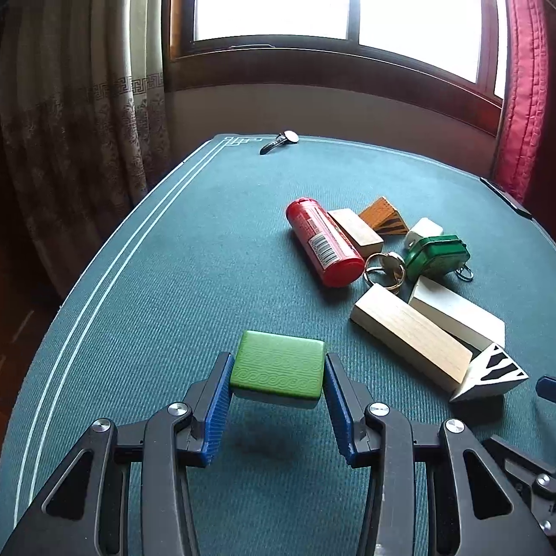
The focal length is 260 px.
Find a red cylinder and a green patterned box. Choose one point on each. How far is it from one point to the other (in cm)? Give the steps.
Red cylinder: pixel (331, 253), depth ~ 18.0 cm
Green patterned box: pixel (274, 369), depth ~ 10.4 cm
Offset in the image plane ~ 6.9 cm
Depth offset = 18.0 - 10.4 = 7.6 cm
Distance = sqrt(offset in the image plane**2 + depth offset**2) = sqrt(6.9**2 + 7.6**2) = 10.3 cm
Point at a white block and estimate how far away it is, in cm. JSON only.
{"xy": [459, 317], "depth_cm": 15.8}
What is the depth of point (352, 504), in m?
0.096
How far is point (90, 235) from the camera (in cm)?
70.4
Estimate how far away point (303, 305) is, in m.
0.182
